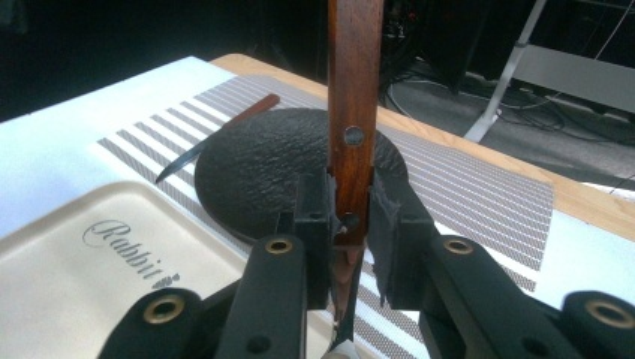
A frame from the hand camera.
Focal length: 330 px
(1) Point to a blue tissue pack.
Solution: I can't answer that: there isn't a blue tissue pack in the photo.
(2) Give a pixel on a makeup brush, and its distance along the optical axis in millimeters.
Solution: I can't answer that: there isn't a makeup brush in the photo.
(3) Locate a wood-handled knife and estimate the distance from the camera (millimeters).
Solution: (216,133), 357 millimeters
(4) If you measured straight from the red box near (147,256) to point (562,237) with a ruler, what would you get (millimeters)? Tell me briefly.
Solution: I don't see any red box in this image.
